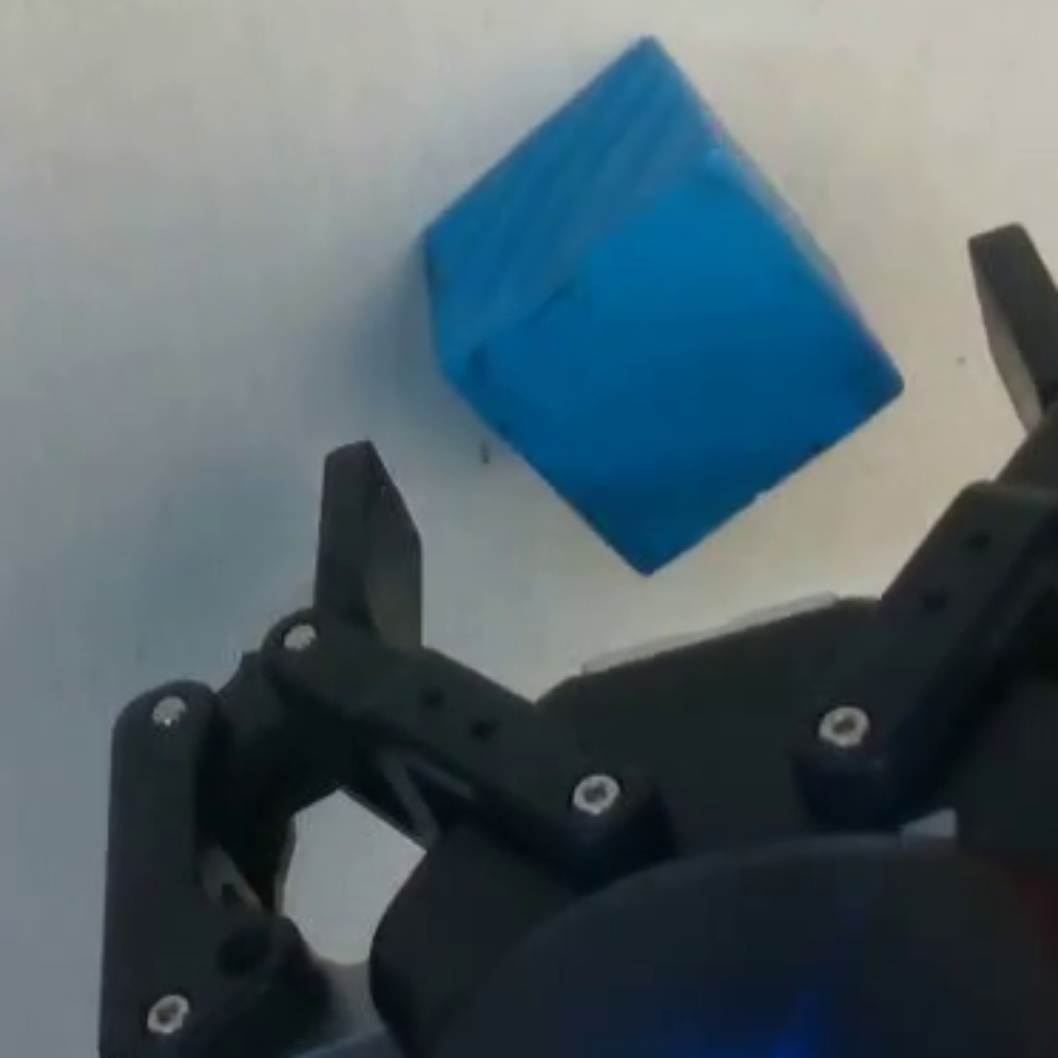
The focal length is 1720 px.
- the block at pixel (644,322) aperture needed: 5cm
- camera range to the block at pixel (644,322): 23cm
